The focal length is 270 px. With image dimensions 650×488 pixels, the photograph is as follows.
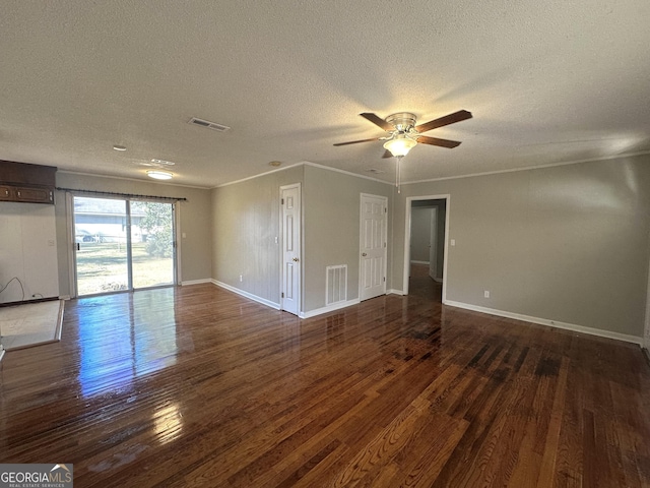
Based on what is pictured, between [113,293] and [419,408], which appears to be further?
[113,293]

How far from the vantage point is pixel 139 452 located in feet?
5.67

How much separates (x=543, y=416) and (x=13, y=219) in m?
7.93

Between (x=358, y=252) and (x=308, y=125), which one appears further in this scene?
(x=358, y=252)

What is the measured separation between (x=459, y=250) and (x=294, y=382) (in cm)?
396

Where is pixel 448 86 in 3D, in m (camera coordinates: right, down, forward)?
(0.89, -1.13, 1.93)

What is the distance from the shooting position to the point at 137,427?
1949mm

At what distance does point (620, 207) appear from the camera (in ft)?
11.8

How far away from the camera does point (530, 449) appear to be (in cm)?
179

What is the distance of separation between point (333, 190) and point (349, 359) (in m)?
2.79

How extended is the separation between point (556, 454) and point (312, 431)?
162 centimetres

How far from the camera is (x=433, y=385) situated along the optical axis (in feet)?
8.23

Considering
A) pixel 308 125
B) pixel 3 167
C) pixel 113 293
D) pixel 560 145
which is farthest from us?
pixel 113 293

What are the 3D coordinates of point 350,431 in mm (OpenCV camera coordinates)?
(187, 1354, 1936)

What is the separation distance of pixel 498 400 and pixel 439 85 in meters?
2.60

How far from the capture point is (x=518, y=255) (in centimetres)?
439

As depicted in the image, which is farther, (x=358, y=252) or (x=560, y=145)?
(x=358, y=252)

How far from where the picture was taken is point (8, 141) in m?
3.31

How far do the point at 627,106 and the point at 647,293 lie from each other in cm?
269

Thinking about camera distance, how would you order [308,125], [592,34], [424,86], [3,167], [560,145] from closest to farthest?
1. [592,34]
2. [424,86]
3. [308,125]
4. [560,145]
5. [3,167]

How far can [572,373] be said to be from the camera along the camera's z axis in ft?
9.05

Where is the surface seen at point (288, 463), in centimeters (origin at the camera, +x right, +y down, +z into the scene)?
(-22, 136, 167)

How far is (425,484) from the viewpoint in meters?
1.54
